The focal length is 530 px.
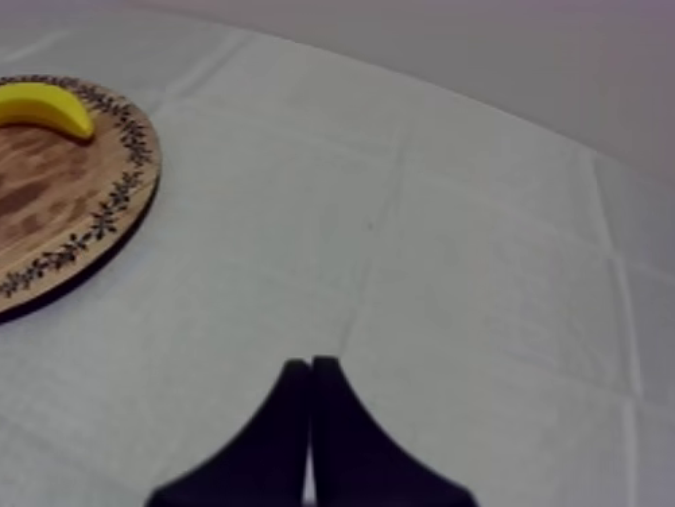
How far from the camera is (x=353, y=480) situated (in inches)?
2.69

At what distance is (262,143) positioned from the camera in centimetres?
44.6

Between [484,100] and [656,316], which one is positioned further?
[484,100]

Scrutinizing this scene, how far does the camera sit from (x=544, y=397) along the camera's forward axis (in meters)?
0.326

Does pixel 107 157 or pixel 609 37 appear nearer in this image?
pixel 107 157

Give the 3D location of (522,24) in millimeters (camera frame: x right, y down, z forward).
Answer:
(217, -268, 545)

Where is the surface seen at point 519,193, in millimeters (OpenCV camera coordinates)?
(176, -58, 485)

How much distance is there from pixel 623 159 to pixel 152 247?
57.2 centimetres

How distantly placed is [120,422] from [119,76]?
0.365m

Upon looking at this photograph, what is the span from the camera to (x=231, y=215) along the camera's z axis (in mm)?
375

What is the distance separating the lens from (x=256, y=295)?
0.329 m

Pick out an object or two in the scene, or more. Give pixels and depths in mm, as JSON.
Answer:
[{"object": "banana", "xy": [19, 107], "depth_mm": 367}]

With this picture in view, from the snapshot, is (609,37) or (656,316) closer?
(656,316)

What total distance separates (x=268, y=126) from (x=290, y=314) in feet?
0.692

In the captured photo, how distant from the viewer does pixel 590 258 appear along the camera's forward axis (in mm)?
441

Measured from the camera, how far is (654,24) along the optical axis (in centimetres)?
50.8

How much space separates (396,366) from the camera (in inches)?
12.57

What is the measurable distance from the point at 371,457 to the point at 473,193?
0.417 metres
